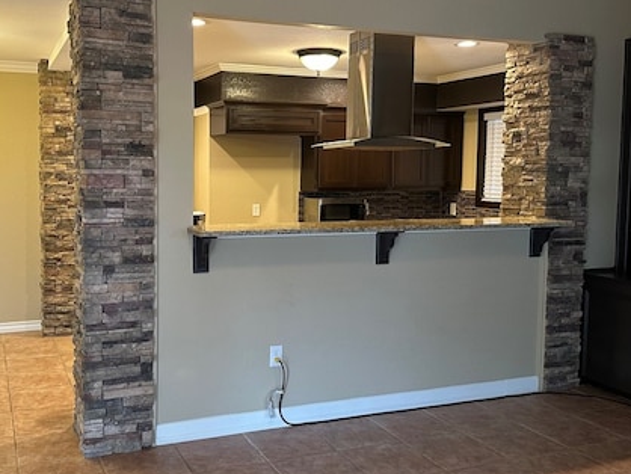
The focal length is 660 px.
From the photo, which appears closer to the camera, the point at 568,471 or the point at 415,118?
the point at 568,471

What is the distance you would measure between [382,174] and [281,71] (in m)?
1.60

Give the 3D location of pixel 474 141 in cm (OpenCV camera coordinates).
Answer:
(167, -101, 712)

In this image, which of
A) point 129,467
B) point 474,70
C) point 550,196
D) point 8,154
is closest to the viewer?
point 129,467

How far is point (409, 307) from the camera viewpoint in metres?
4.05

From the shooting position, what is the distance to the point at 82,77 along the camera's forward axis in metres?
3.03

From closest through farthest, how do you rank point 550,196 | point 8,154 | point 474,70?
point 550,196, point 8,154, point 474,70

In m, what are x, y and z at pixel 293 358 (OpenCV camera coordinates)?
(-0.13, 0.68, 3.73)

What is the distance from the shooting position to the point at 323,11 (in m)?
3.57

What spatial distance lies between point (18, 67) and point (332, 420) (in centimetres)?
389

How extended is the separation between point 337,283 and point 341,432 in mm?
818

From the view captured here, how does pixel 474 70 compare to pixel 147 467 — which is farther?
pixel 474 70

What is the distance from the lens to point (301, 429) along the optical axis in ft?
12.1

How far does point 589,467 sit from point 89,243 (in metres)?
2.66

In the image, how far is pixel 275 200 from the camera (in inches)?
271

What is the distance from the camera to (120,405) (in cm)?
327

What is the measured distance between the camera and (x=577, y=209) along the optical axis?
447cm

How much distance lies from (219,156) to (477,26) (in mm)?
3277

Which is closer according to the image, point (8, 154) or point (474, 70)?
point (8, 154)

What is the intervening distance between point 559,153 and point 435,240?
103cm

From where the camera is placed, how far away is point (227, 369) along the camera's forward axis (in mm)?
3550

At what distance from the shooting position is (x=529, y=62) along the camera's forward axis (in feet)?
14.4

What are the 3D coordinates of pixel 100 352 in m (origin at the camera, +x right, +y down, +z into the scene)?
(-1.06, 0.57, 3.20)
